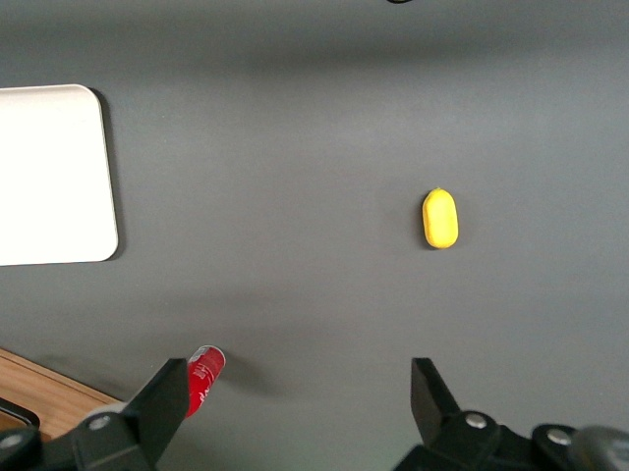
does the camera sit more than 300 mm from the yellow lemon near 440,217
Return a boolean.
true
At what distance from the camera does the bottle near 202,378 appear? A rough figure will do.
54 cm
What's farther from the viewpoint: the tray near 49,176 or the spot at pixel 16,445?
the tray near 49,176
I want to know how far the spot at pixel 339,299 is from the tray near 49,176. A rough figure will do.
49 cm
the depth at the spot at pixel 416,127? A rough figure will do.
56 cm
